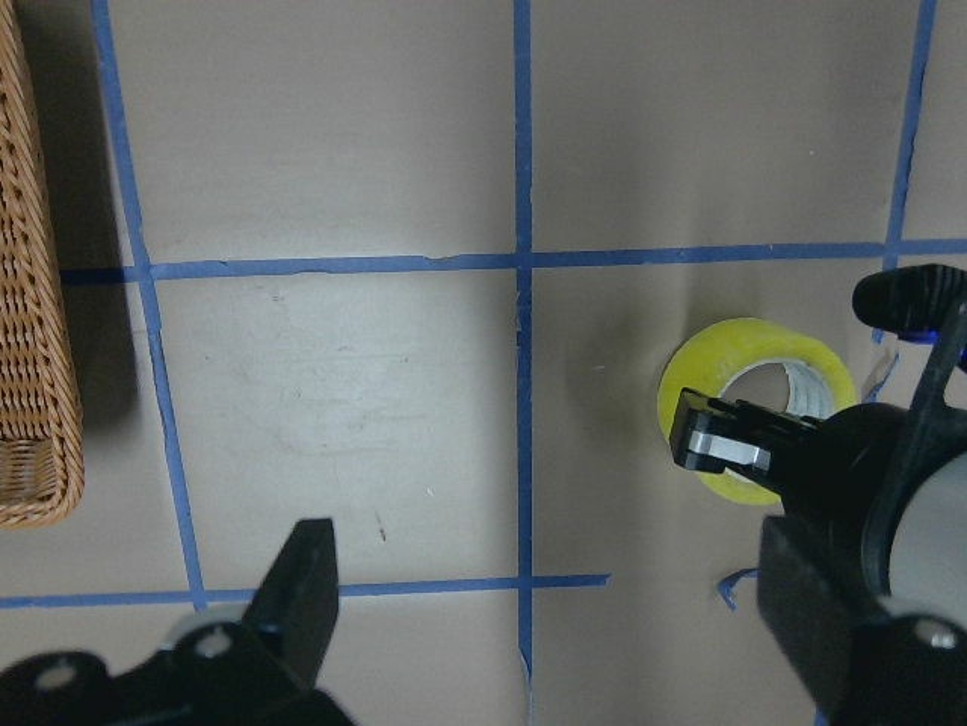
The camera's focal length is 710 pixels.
Prompt: Please tell me the depth of the roll as seen from the camera. Measure in millimetres.
Response: The roll sits about 425 mm away.

